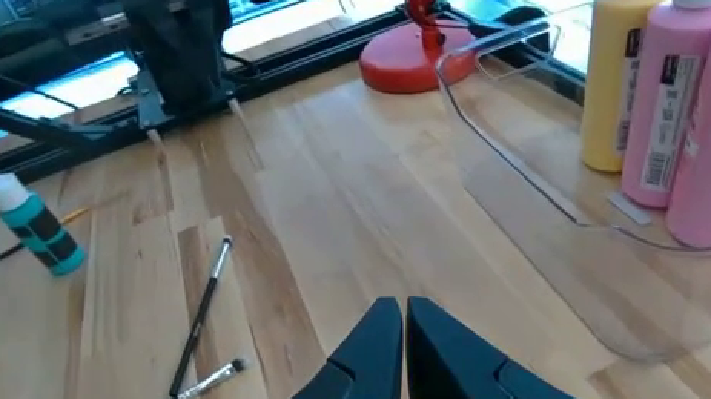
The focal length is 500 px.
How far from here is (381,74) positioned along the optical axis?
59.2 centimetres

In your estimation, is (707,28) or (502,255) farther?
(502,255)

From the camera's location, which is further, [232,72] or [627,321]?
[232,72]

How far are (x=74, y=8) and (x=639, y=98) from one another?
1.314ft

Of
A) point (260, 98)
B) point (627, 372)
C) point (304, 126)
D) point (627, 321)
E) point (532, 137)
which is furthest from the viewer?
point (260, 98)

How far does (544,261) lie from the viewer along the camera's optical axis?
13.86 inches

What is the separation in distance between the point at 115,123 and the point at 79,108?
0.168 m

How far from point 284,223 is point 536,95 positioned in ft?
0.956

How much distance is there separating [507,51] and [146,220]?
1.441 feet

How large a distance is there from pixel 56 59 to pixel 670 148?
919 millimetres

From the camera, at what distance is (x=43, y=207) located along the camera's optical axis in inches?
17.23

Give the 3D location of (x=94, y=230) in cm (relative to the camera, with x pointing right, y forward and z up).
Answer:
(-26.6, 50.7, -3.3)

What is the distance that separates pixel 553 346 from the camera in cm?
30.0

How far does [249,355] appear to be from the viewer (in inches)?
13.57

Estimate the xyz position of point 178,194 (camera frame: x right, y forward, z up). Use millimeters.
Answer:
(-185, 526, 5)

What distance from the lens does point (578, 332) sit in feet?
0.996

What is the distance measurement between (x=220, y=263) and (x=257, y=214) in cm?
6.7

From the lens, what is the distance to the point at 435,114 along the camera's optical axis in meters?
0.535

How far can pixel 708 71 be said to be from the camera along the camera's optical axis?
0.885 feet

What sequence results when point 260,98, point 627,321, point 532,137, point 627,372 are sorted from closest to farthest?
1. point 627,372
2. point 627,321
3. point 532,137
4. point 260,98

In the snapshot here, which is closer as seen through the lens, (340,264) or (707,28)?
(707,28)

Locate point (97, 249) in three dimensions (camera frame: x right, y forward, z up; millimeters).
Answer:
(-251, 482, -49)

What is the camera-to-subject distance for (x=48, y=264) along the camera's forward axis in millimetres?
453
